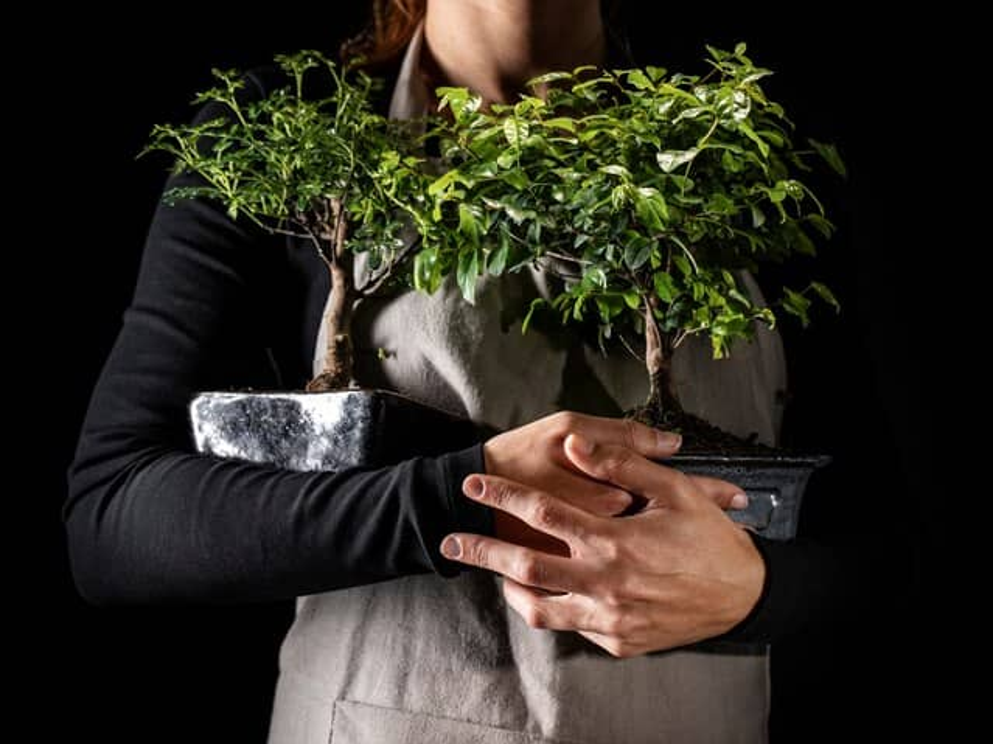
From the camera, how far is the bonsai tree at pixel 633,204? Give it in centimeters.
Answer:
96.9 centimetres.
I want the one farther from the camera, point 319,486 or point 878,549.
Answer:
Point 878,549.
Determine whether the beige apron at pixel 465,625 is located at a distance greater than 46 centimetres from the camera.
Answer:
Yes.
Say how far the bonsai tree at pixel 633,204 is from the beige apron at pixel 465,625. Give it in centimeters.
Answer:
31.6 centimetres.
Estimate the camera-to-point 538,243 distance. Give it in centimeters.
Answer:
100.4 centimetres.
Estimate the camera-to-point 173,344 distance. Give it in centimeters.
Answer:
112.1 centimetres.
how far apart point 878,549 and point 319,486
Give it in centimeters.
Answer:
40.0 centimetres.
